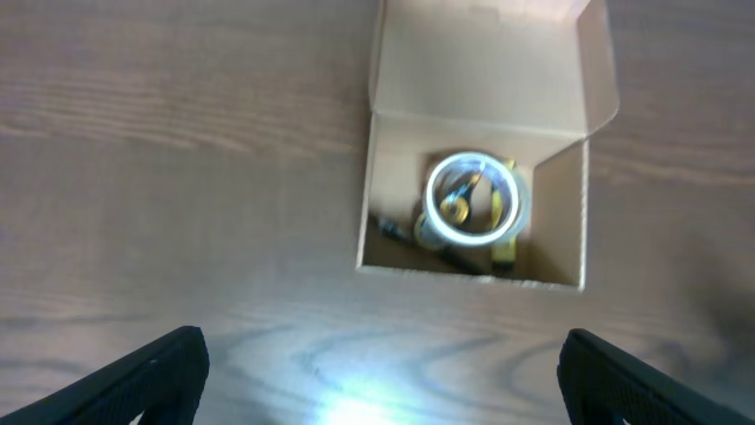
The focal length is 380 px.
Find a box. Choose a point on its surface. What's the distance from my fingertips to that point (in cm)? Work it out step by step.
Where the fingertips would meet: at (377, 348), depth ≈ 9.5 cm
Box: at (493, 76), depth ≈ 34.2 cm
Ahead = object depth - fingertip depth = 34.2 - 9.5 = 24.7 cm
Right of the fingertips ≈ 10.2 cm
Down from the fingertips ≈ -15.6 cm
Distance = √(ahead² + right² + down²) = √(24.7² + 10.2² + (-15.6)²) = 30.9 cm
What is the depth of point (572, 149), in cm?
35.0
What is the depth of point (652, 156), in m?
0.442
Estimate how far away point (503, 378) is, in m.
0.399
